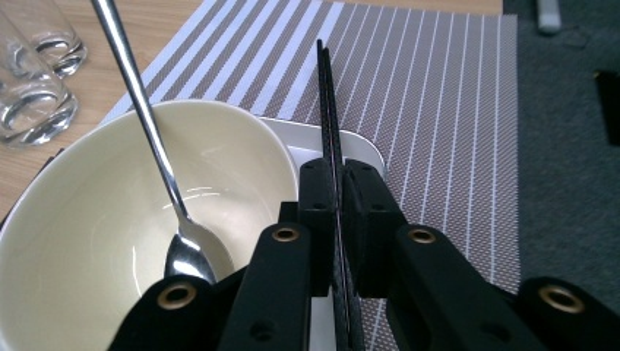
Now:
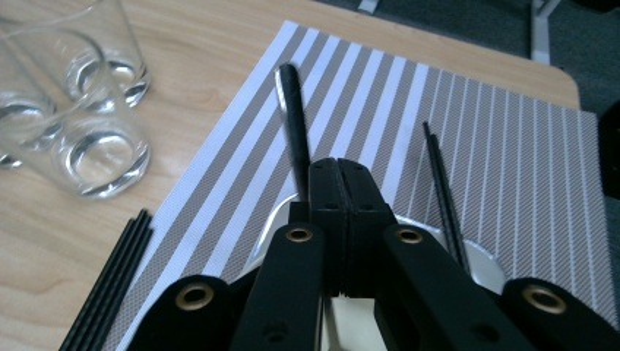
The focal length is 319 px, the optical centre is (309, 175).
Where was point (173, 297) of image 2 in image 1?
on the gripper
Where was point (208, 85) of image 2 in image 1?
[136, 50]
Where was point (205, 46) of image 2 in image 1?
[138, 21]
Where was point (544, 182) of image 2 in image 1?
[453, 82]
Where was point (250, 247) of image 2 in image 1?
hidden
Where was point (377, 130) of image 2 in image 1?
[285, 62]
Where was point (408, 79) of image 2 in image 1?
[322, 16]
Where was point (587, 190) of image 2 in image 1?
[500, 84]
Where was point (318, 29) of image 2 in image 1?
out of view
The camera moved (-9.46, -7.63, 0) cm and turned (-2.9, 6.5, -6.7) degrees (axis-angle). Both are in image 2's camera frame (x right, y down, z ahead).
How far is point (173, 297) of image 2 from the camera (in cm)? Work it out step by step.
Match in image 1: it moves with the camera, so can't triangulate
Depth by eye ≈ 5.8 cm
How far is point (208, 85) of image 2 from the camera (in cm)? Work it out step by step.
Match in image 1: (136, 50)
Lens distortion: small
Corrected for the turn = (136, 50) rotated by (2.9, -6.5, 6.7) degrees = (100, -2)
Parallax in x = 100 - 208 = -108 px
Pixels from centre = 100 - 309 = -209 px
Depth = (focal length × move right - pixels from centre × move ahead) / parallax = (319 × (-9.46) - (-209) × 0) / (-108) = (-3017.74 - 0) / (-108) = -3017.74 / (-108) = 27.9 cm
